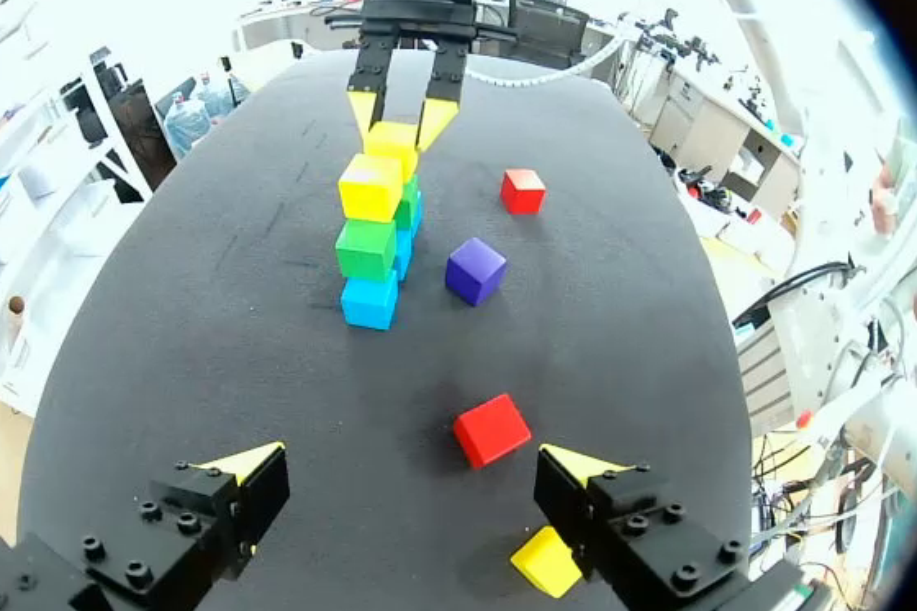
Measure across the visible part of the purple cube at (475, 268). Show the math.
Real size ≈ 3.9 cm
Opposite edges: (457, 293), (491, 248)
Apparent size = √((491 - 457)² + (293 - 248)²) = 56 px
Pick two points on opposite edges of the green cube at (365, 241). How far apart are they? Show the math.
Real size ≈ 3.6 cm
Opposite edges: (364, 278), (367, 221)
Apparent size = √((367 - 364)² + (278 - 221)²) = 57 px
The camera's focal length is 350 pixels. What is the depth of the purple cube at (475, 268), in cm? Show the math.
Distance from the camera = focal length × real size / apparent size = 350 × 3.9 / 56 = 24.4 cm
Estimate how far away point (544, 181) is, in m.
0.328
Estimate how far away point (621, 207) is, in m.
0.313
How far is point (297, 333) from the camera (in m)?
0.235
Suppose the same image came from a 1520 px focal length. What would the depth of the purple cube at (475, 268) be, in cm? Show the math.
Distance from the camera = focal length × real size / apparent size = 1520 × 3.9 / 56 = 105.9 cm
